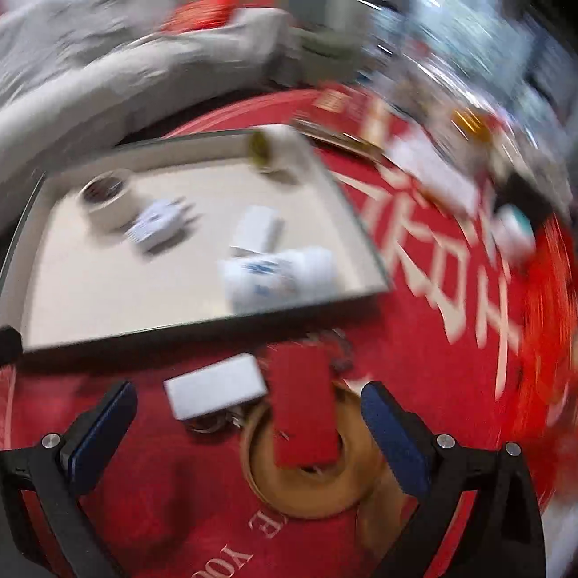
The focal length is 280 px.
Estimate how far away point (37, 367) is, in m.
0.16
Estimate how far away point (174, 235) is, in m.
0.21
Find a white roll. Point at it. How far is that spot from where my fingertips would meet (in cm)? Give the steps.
Where the fingertips would meet: at (250, 379), depth ≈ 12.9 cm
White roll: at (291, 278), depth ≈ 15.3 cm
Ahead = object depth − fingertip depth = 15.3 − 12.9 = 2.4 cm
Right of the fingertips ≈ 2.3 cm
Down from the fingertips ≈ -5.1 cm
Total distance = √(ahead² + right² + down²) = √(2.4² + 2.3² + (-5.1)²) = 6.1 cm
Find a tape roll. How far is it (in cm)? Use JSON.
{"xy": [108, 201], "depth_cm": 18.7}
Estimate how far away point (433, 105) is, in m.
0.41
